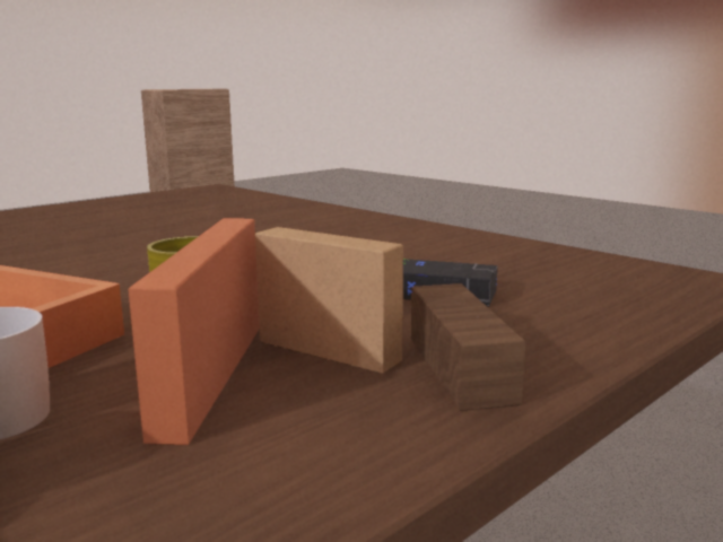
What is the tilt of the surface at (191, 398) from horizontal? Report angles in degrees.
approximately 90 deg
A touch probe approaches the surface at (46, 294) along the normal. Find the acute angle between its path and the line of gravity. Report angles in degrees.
approximately 90 deg
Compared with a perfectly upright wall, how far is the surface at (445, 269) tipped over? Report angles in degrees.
approximately 90 deg
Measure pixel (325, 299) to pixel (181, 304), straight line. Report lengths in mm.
approximately 114 millimeters
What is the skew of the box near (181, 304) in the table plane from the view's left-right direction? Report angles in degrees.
approximately 86 deg
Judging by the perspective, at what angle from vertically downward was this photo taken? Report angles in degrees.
approximately 75 deg
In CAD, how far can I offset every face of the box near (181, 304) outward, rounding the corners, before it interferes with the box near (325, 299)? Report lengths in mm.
approximately 5 millimeters
